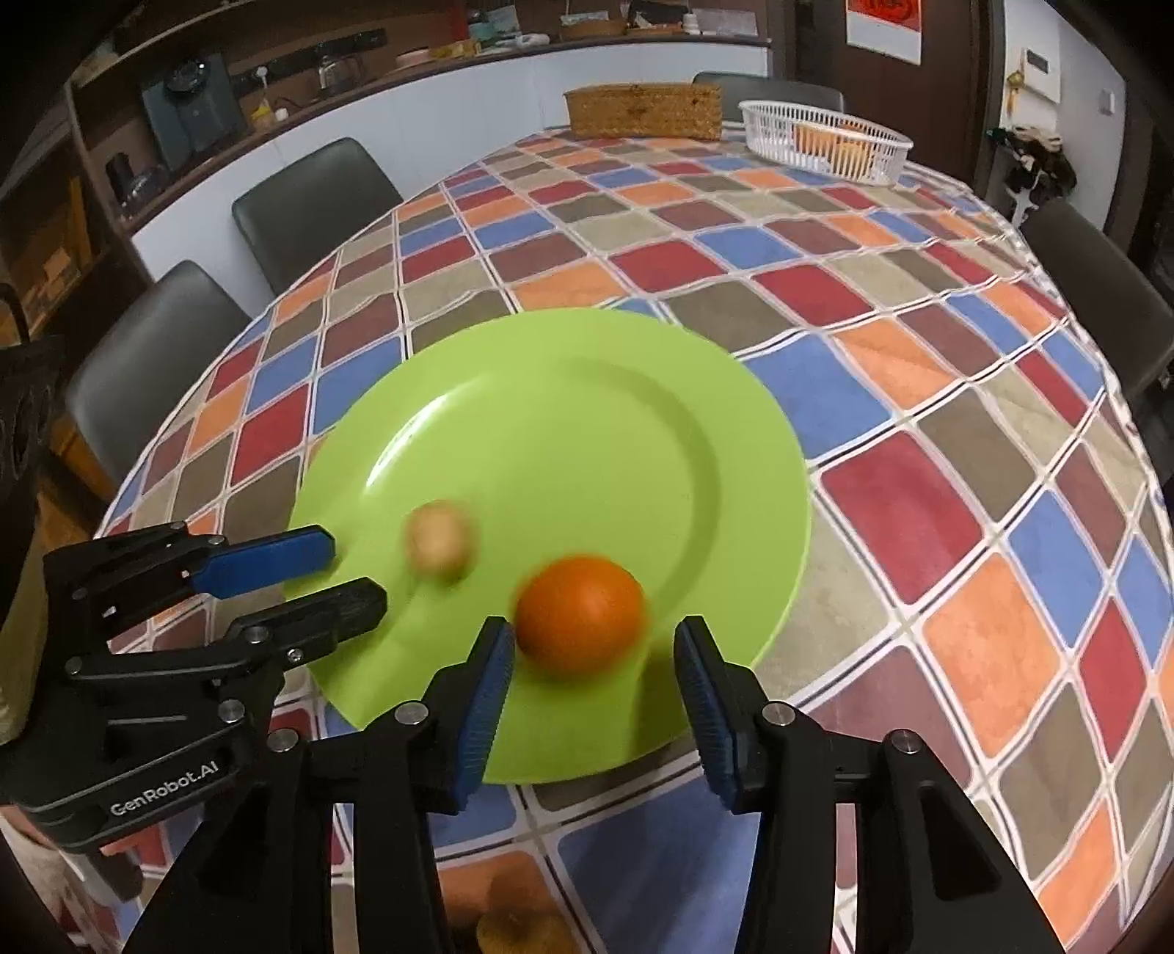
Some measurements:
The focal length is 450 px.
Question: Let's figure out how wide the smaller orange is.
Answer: Approximately 3.8 cm.

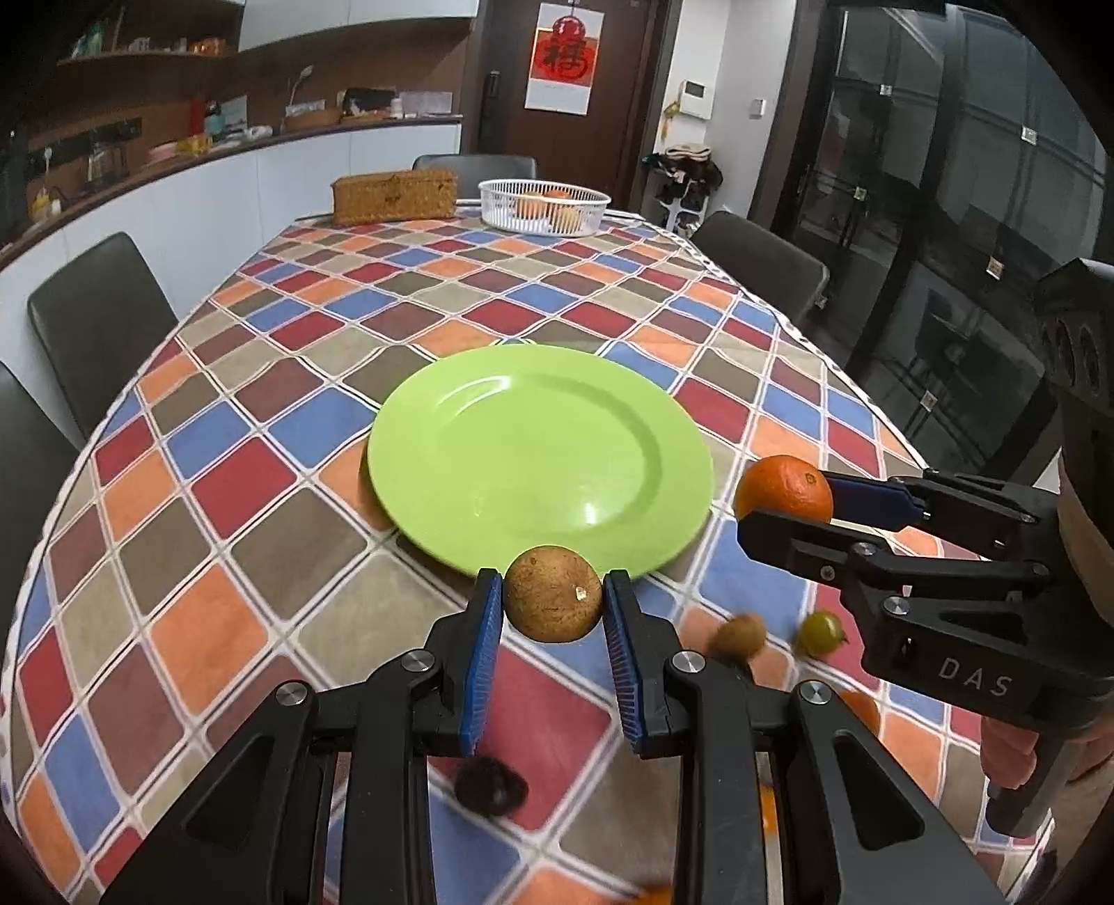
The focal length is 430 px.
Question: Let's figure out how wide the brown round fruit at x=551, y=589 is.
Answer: Approximately 2.7 cm.

